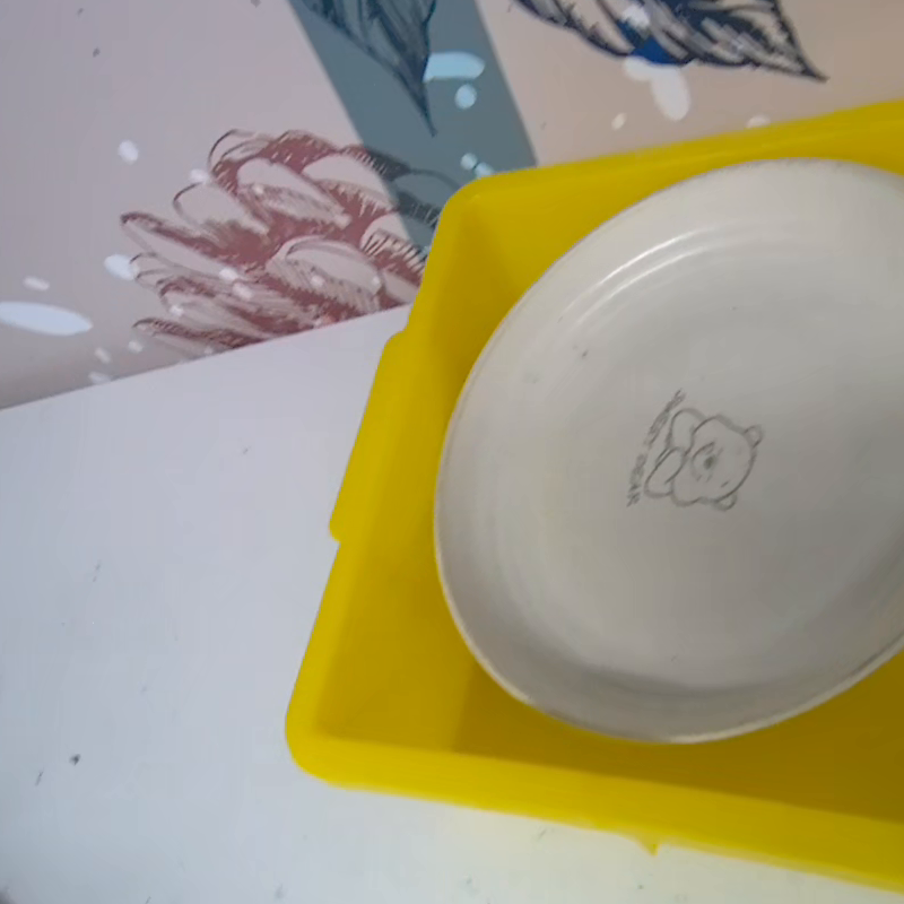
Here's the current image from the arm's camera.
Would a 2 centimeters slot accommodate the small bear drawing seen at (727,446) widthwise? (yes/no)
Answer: No
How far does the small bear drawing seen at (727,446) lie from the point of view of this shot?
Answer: 0.264 meters
